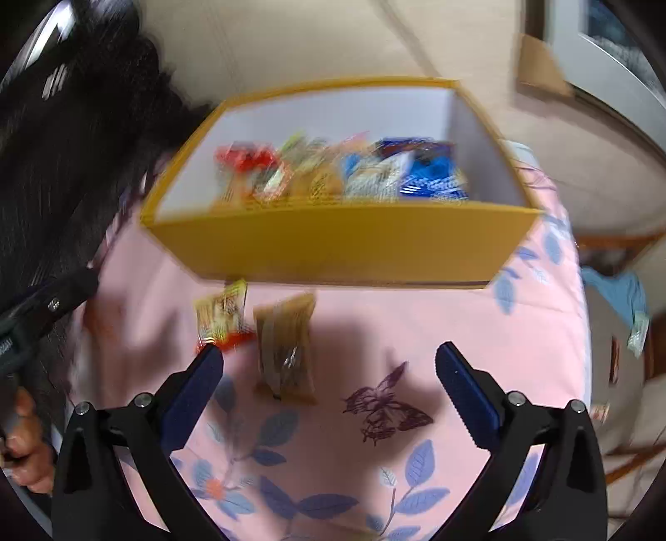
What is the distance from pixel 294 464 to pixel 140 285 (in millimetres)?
312

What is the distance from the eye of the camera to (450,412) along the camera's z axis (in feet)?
0.574

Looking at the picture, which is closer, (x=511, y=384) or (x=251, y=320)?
(x=511, y=384)

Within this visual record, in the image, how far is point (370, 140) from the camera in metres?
0.328

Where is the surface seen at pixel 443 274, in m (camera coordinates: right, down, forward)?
(0.094, 0.001, 0.199)

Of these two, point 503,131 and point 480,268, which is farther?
point 503,131

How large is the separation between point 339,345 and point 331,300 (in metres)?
0.045

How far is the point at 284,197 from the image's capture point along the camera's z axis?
24.5cm

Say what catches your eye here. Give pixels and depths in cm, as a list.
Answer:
- pink cloth [416, 333]: 21.5 cm
- yellow box [333, 246]: 17.9 cm
- snack packets [333, 171]: 25.0 cm

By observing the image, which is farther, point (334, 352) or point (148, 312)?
point (148, 312)

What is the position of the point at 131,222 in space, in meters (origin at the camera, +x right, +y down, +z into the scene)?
(-0.384, -0.097, 0.377)

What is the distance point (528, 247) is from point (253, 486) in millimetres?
379

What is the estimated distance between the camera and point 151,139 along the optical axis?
374mm

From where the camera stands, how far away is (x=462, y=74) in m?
0.268

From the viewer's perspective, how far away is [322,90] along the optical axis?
26.7 cm

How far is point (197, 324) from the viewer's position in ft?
0.831

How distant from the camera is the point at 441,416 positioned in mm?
175

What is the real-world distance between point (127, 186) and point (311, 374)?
0.447 meters
